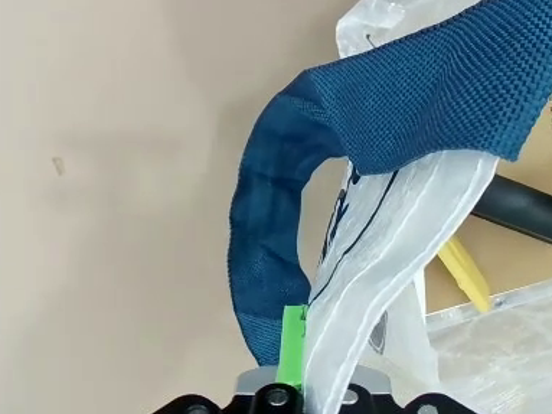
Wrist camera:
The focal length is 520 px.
Which is nearest the camera out of the black tube at x=533, y=208 and the point at x=72, y=403?
Comparing how far the black tube at x=533, y=208 and the point at x=72, y=403 are from the camera, the nearer is the black tube at x=533, y=208.
Range to the blue strap at x=411, y=93?
In this image, the depth of the blue strap at x=411, y=93 is roughly 11.4 centimeters.
Report the point-to-point distance between the blue strap at x=411, y=93 and the black tube at x=533, y=208.
The segment joining the blue strap at x=411, y=93 and the black tube at x=533, y=208 has a length of 18.1 centimeters.
